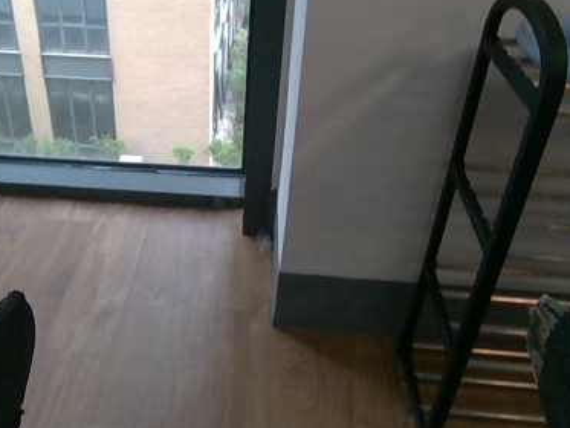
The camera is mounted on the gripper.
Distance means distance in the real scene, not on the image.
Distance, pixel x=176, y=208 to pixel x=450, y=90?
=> ~64.7cm
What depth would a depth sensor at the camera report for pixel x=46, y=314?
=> ~87.8cm
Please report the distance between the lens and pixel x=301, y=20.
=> ~62.4cm
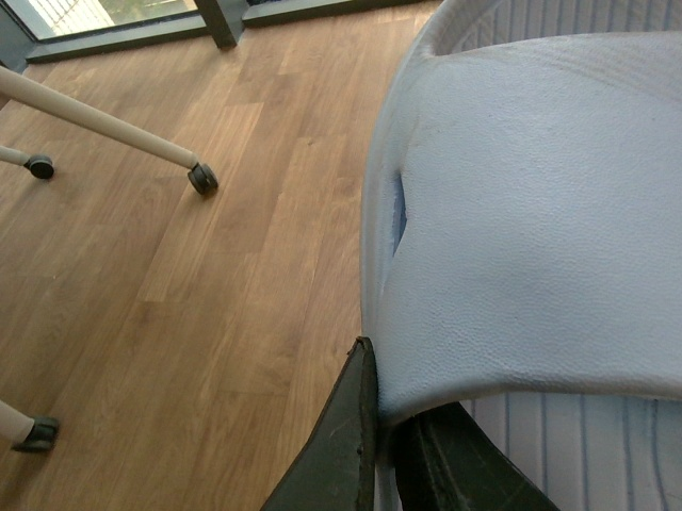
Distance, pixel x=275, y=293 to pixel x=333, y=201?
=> ~19.6cm
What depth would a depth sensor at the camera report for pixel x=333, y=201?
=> ~75.7cm
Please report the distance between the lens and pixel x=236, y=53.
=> ~115.8cm
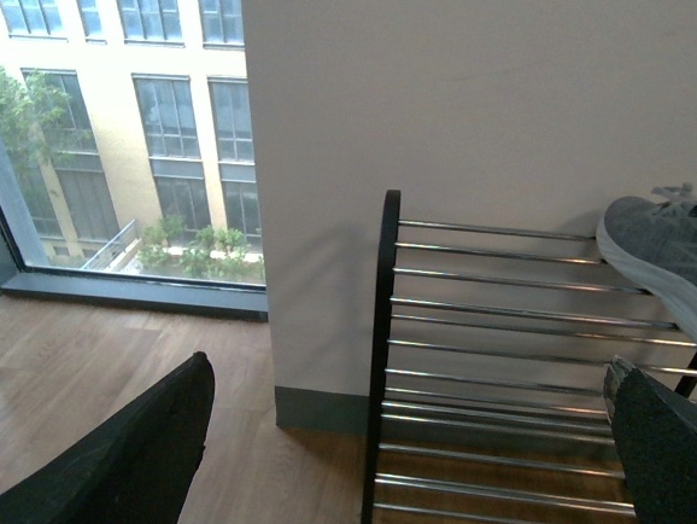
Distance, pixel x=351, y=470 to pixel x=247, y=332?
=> ~42.9cm
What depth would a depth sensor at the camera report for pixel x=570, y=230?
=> ~59.5cm
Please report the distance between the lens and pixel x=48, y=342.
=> ~110.7cm
